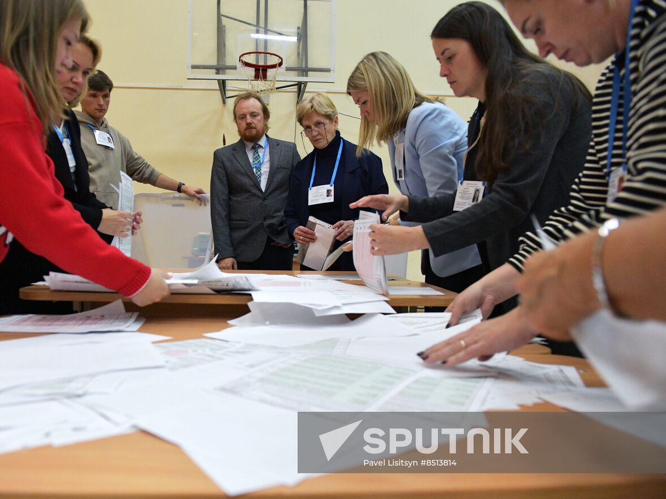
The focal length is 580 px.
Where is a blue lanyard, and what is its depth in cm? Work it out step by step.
Position in the image: (334, 168)
Edge pixels: (309, 190), (343, 138)
Size in the image = √((343 − 309)² + (190 − 138)²) = 62 px
Physical size ≈ 29.0 cm
Depth = focal length × physical size ÷ size in the image = 580 × 29.0 ÷ 62 = 271.3 cm
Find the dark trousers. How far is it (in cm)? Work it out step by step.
Position in the image: (271, 257)
Edge pixels: (237, 266), (293, 253)
Size in the image = √((293 − 237)² + (266 − 253)²) = 57 px
Physical size ≈ 29.1 cm
Depth = focal length × physical size ÷ size in the image = 580 × 29.1 ÷ 57 = 296.1 cm
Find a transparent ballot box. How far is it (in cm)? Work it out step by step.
Position in the image: (172, 231)
Edge pixels: (134, 207), (211, 255)
Size in the image = √((211 − 134)² + (255 − 207)²) = 91 px
Physical size ≈ 46.1 cm
Depth = focal length × physical size ÷ size in the image = 580 × 46.1 ÷ 91 = 293.8 cm
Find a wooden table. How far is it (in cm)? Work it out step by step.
Position in the image: (229, 302)
Edge pixels: (22, 298), (454, 295)
Size in the image = √((454 − 22)² + (298 − 295)²) = 432 px
Physical size ≈ 111.3 cm
Depth = focal length × physical size ÷ size in the image = 580 × 111.3 ÷ 432 = 149.4 cm
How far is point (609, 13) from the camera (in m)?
0.952
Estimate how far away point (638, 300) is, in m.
0.707
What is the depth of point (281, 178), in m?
2.959
